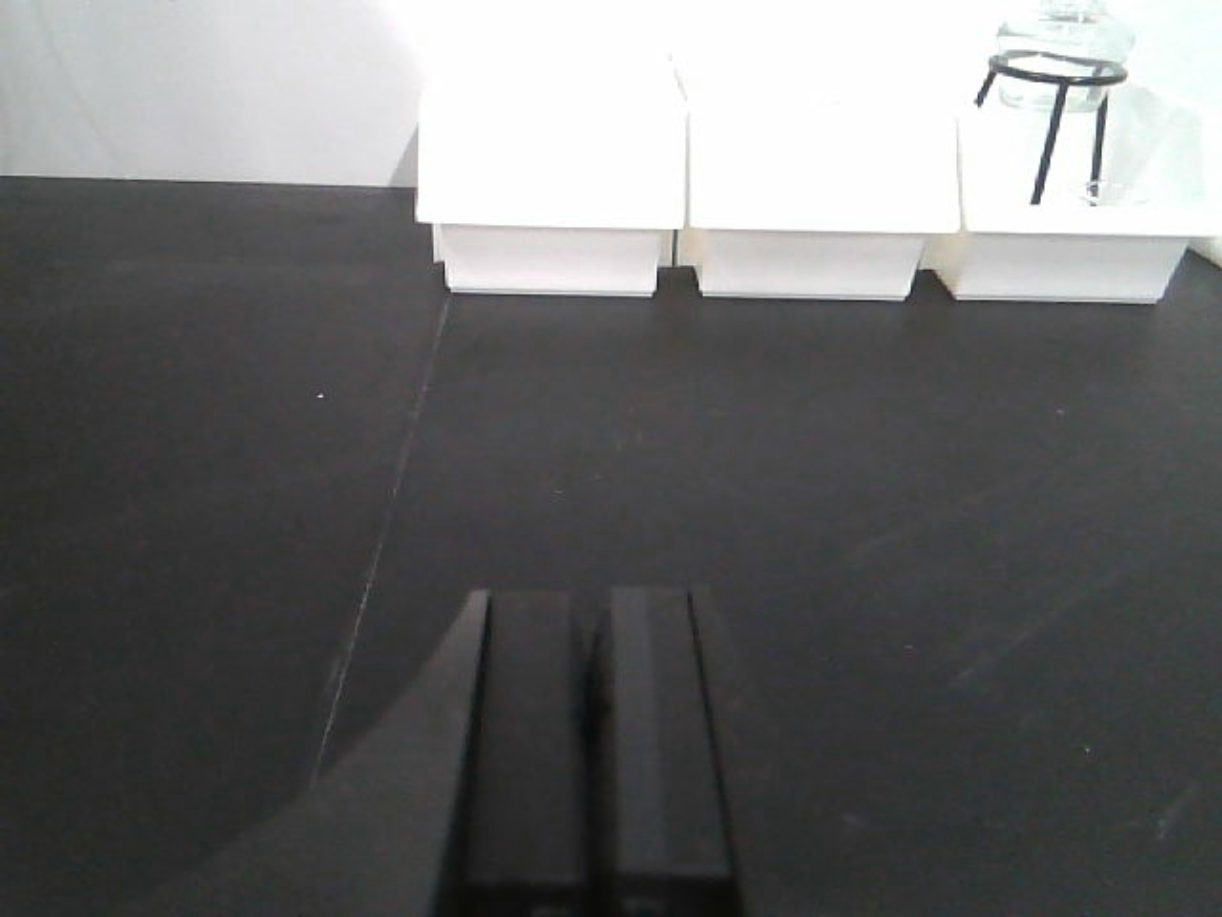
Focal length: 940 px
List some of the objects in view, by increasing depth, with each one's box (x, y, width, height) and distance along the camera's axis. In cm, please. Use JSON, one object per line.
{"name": "black metal stand", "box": [976, 50, 152, 154], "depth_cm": 55.5}
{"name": "white storage bin", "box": [932, 84, 290, 220], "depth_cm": 60.3}

